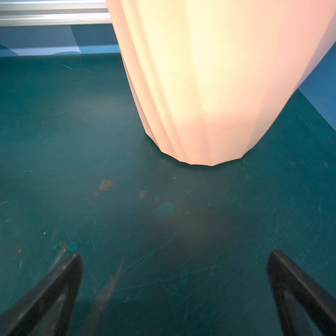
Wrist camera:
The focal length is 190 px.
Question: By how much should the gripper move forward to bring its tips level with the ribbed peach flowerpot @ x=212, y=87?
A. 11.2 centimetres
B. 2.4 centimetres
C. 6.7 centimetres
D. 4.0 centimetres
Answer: C

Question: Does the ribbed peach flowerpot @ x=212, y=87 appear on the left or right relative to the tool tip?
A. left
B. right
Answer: B

